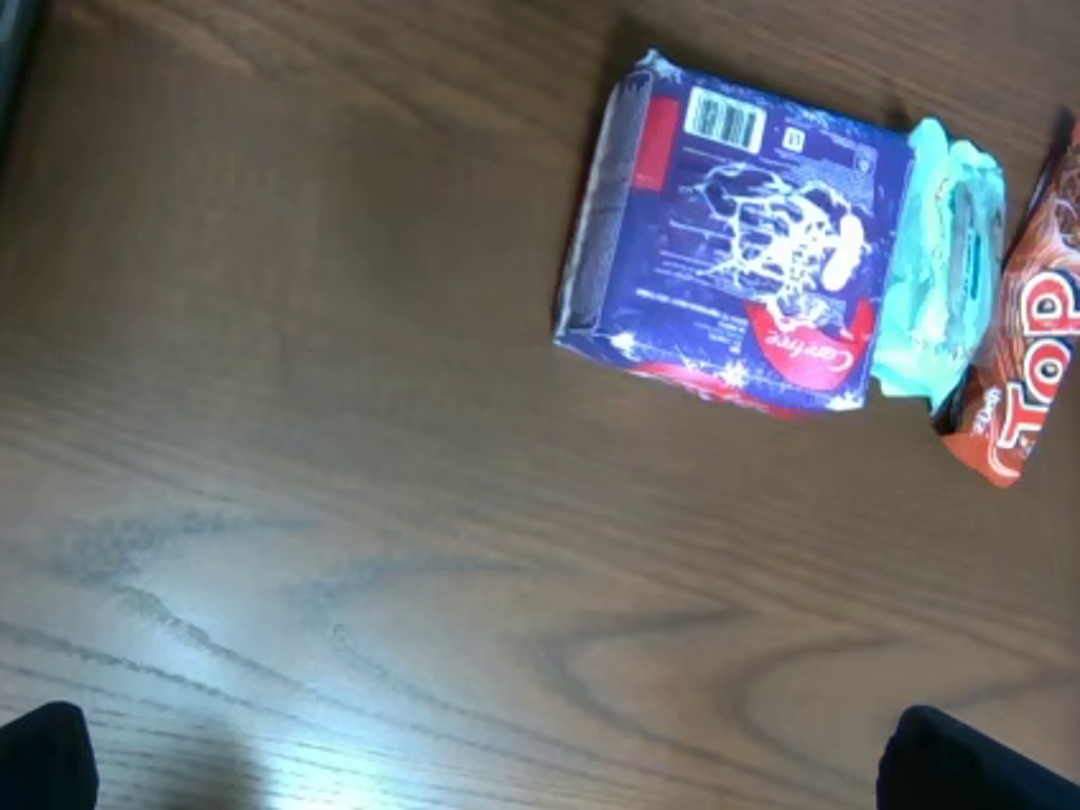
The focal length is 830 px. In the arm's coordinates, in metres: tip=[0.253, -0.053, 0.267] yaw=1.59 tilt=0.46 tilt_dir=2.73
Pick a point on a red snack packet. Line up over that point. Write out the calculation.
Red snack packet: pixel (992, 421)
Spot straight below the gripper: (355, 511)
Error right in the picture ≈ 0.303 m
Error up in the picture ≈ 0.042 m
Picture right, in the arm's axes = (cos(yaw), sin(yaw)) = (cos(1.59), sin(1.59)) = (-0.019, 1.000)
Picture up, in the arm's axes = (-sin(yaw), cos(yaw)) = (-1.000, -0.019)
Move = error right × picture right + error up × picture up = 0.303 × (-0.019, 1.000) + 0.042 × (-1.000, -0.019) = (-0.048, 0.302) m
New position = tip + move = (0.253, -0.053) + (-0.048, 0.302) = (0.205, 0.249) m
Length of the move = √((-0.048)² + 0.302²) = 0.306 m
Already lined up (within 0.02 m)? 0.306 ≥ 0.02, so no
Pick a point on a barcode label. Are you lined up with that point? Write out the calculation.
Barcode label: pixel (724, 118)
Spot straight below the gripper: (355, 511)
Error right in the picture ≈ 0.141 m
Error up in the picture ≈ 0.161 m
Picture right, in the arm's axes = (cos(yaw), sin(yaw)) = (cos(1.59), sin(1.59)) = (-0.019, 1.000)
Picture up, in the arm's axes = (-sin(yaw), cos(yaw)) = (-1.000, -0.019)
Move = error right × picture right + error up × picture up = 0.141 × (-0.019, 1.000) + 0.161 × (-1.000, -0.019) = (-0.164, 0.138) m
New position = tip + move = (0.253, -0.053) + (-0.164, 0.138) = (0.089, 0.085) m
Length of the move = √((-0.164)² + 0.138²) = 0.214 m
Lined up (within 0.02 m)? 0.214 ≥ 0.02, so no
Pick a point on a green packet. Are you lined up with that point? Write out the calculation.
Green packet: pixel (951, 225)
Spot straight below the gripper: (355, 511)
Error right in the picture ≈ 0.263 m
Error up in the picture ≈ 0.131 m
Picture right, in the arm's axes = (cos(yaw), sin(yaw)) = (cos(1.59), sin(1.59)) = (-0.019, 1.000)
Picture up, in the arm's axes = (-sin(yaw), cos(yaw)) = (-1.000, -0.019)
Move = error right × picture right + error up × picture up = 0.263 × (-0.019, 1.000) + 0.131 × (-1.000, -0.019) = (-0.136, 0.261) m
New position = tip + move = (0.253, -0.053) + (-0.136, 0.261) = (0.117, 0.208) m
Length of the move = √((-0.136)² + 0.261²) = 0.294 m
Lined up (within 0.02 m)? 0.294 ≥ 0.02, so no
